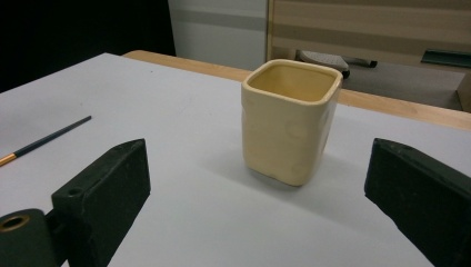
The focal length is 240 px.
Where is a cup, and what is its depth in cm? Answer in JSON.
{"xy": [289, 119], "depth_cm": 21.0}
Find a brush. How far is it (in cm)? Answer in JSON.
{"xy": [43, 140], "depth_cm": 34.2}
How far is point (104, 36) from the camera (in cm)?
128.2
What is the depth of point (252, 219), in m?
0.235
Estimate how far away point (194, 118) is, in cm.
37.8
